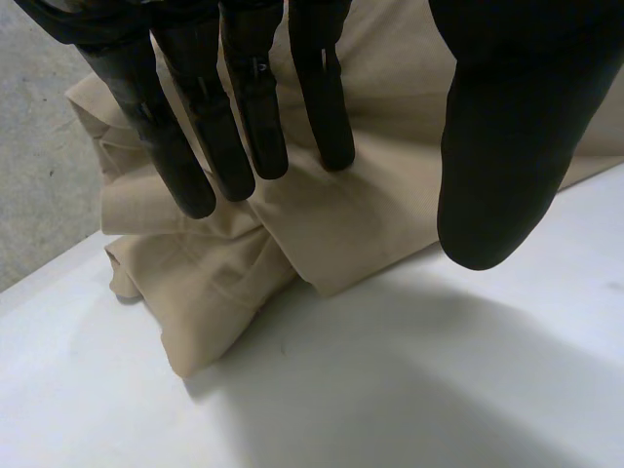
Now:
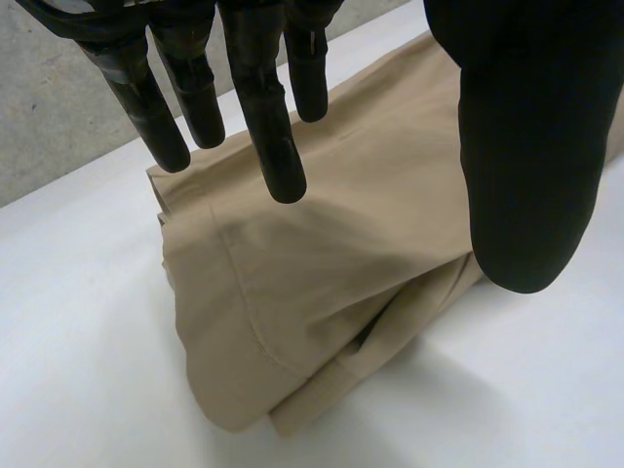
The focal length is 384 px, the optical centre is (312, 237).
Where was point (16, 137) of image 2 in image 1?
[34, 206]
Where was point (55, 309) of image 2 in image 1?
[33, 393]
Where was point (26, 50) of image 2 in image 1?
[42, 118]
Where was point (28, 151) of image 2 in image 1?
[47, 218]
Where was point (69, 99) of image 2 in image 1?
[85, 161]
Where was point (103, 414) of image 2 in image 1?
out of view
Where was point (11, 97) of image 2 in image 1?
[28, 165]
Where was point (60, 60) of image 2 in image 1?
[75, 124]
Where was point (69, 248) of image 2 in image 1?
[68, 314]
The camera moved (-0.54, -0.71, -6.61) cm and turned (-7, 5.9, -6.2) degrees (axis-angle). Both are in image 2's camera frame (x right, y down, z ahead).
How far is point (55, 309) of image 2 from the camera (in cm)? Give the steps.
In image 1: (33, 393)
Lens distortion: small
Without the rotation = (33, 393) rotated by (7, -5.9, 6.2) degrees = (-34, 318)
Disparity in x = -34 − 55 = -89 px
Pixels from centre = -34 − 312 = -346 px
Depth = (focal length × move right − pixels from centre × move ahead) / disparity = (384 × (-0.54) − (-346) × (-6.61)) / (-89) = (-207.36 − 2287.06) / (-89) = -2494.42 / (-89) = 28.0 cm
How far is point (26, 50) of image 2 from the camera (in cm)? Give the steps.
In image 1: (42, 118)
Lens distortion: small
Without the rotation = (42, 118) rotated by (7, -5.9, 6.2) degrees = (-20, 16)
Disparity in x = -20 − 26 = -46 px
Pixels from centre = -20 − 312 = -332 px
Depth = (focal length × move right − pixels from centre × move ahead) / disparity = (384 × (-0.54) − (-332) × (-6.61)) / (-46) = (-207.36 − 2194.52) / (-46) = -2401.88 / (-46) = 52.2 cm
